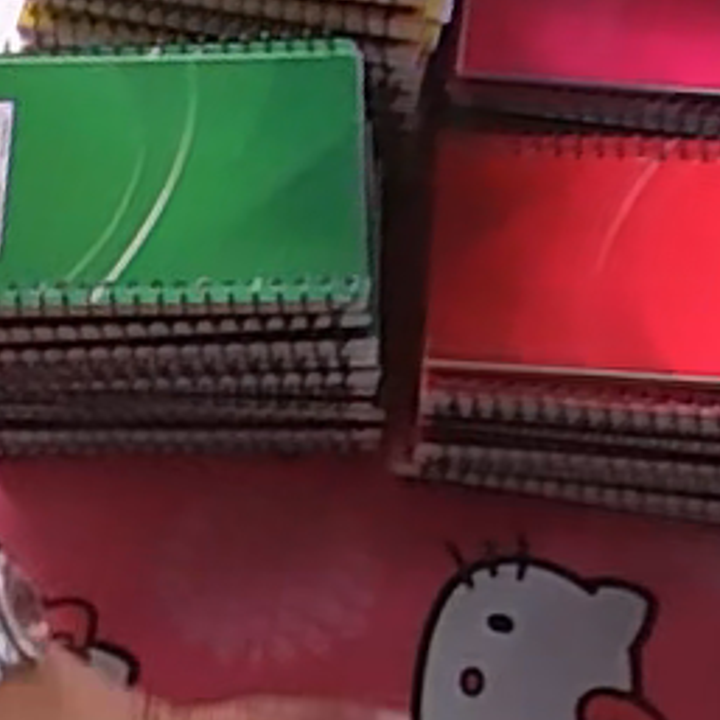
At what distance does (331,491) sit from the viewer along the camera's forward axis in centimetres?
50.8

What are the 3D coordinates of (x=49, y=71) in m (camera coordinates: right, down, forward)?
(-0.090, -0.083, 0.441)

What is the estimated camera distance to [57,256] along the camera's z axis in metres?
0.414

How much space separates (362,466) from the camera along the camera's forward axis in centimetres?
51.0

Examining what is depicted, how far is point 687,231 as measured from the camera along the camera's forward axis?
478mm

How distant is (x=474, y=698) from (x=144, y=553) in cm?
11.2

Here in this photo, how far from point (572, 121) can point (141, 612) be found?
20.8 centimetres

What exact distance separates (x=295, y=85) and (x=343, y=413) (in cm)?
10.7

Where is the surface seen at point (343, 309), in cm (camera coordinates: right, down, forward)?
(-0.5, -1.3, 41.6)

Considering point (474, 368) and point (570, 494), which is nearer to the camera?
point (474, 368)

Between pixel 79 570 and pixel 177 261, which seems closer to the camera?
pixel 177 261

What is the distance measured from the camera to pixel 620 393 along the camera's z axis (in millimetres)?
459

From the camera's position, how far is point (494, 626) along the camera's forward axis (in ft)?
1.621

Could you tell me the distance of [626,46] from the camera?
19.69 inches

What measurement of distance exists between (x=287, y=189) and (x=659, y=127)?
0.456 ft

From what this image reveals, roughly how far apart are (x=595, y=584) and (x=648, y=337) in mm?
85

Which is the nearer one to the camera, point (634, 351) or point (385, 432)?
point (634, 351)

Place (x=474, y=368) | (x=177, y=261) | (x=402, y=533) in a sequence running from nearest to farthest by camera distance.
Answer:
1. (x=177, y=261)
2. (x=474, y=368)
3. (x=402, y=533)

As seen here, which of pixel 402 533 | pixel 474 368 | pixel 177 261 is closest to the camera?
pixel 177 261

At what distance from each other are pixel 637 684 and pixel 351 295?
16.1 cm

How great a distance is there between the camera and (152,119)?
1.434ft

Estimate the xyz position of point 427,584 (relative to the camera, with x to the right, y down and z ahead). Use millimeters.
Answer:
(21, 70, 497)

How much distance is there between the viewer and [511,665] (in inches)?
19.29
